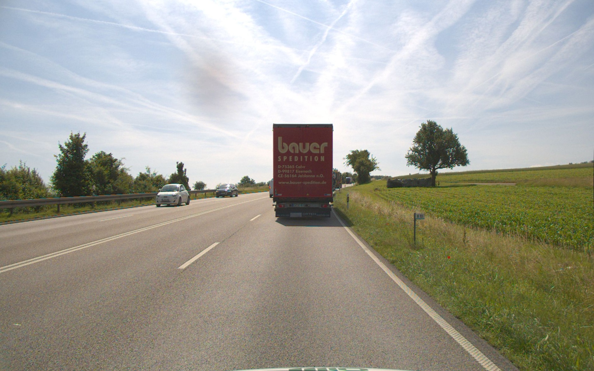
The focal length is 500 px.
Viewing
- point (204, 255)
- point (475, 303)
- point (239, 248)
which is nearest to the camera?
point (475, 303)

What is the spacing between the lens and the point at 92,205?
3393 cm

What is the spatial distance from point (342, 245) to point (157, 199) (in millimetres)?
31281

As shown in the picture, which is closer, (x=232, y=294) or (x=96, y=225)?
(x=232, y=294)

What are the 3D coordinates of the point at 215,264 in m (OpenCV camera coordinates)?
(-1.64, 1.49, 9.47)

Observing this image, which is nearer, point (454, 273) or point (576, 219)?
point (454, 273)

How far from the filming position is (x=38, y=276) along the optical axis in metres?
8.38

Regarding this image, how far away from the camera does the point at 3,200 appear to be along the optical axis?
24.3m

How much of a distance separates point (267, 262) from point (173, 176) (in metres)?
47.9

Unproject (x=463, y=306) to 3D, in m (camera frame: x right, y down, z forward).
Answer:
(1.97, 1.45, 6.09)

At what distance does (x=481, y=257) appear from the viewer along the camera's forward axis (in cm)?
1034

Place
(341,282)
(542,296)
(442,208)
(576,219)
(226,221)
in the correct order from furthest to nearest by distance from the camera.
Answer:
1. (442,208)
2. (576,219)
3. (226,221)
4. (341,282)
5. (542,296)

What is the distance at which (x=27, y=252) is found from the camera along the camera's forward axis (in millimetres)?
11478

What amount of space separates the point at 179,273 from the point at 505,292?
5.22 metres

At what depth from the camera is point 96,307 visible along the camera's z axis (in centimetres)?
628

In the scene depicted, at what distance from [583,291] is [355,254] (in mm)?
4804

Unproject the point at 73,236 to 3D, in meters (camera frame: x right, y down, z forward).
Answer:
(-6.91, 1.56, 15.14)

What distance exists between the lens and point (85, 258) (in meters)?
10.4

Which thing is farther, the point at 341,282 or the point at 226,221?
the point at 226,221

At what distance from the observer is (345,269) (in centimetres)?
924

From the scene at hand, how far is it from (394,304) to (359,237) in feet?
26.5

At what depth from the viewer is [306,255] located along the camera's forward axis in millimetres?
10778

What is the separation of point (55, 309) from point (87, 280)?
1984mm
